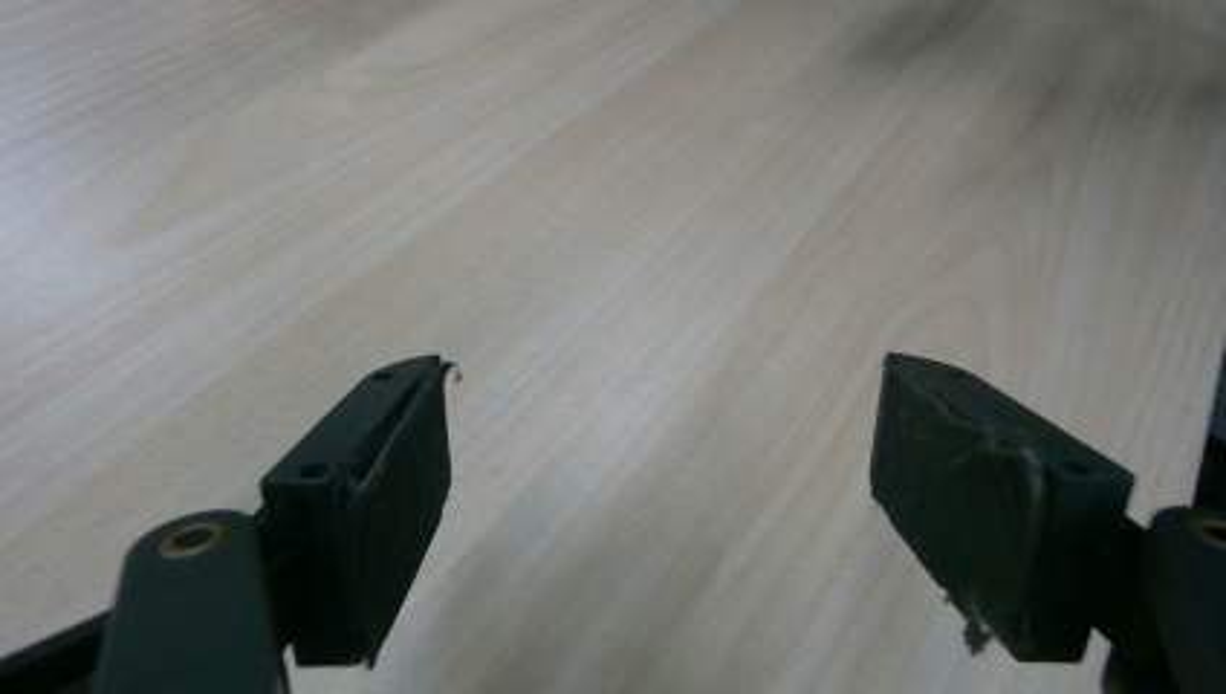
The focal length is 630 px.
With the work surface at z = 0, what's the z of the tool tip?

Around 2.9 cm.

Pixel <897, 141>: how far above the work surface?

Around 0.0 cm.

